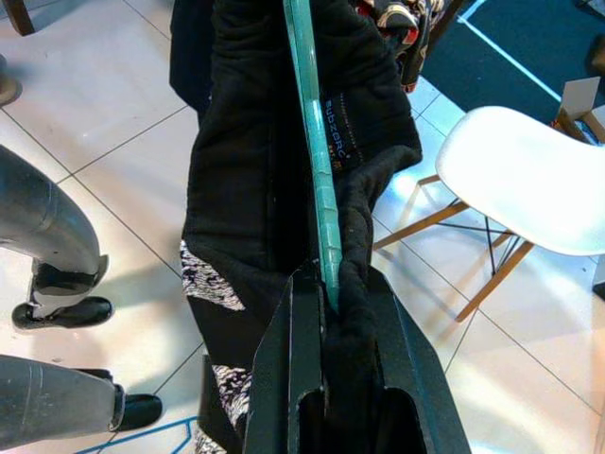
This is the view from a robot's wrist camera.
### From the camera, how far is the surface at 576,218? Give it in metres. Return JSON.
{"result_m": 0.865}

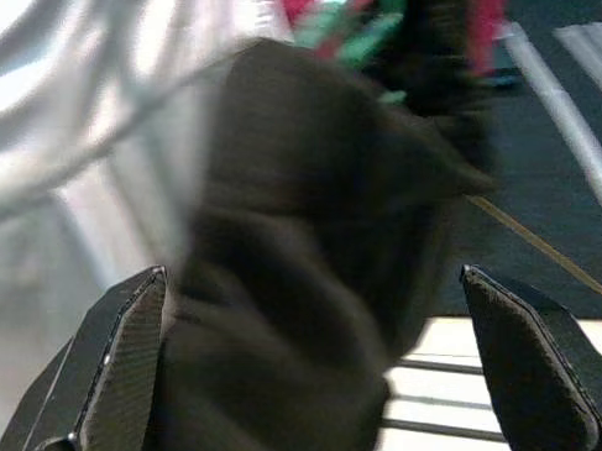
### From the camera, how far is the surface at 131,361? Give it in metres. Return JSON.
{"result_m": 0.080}

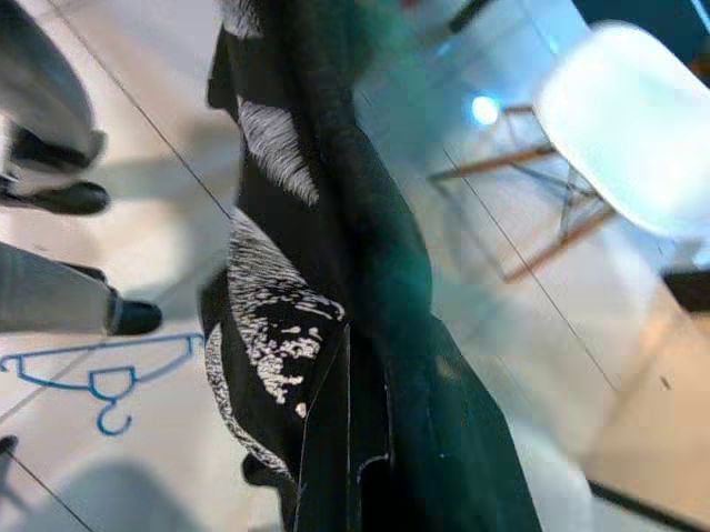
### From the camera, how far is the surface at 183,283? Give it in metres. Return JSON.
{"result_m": 0.885}

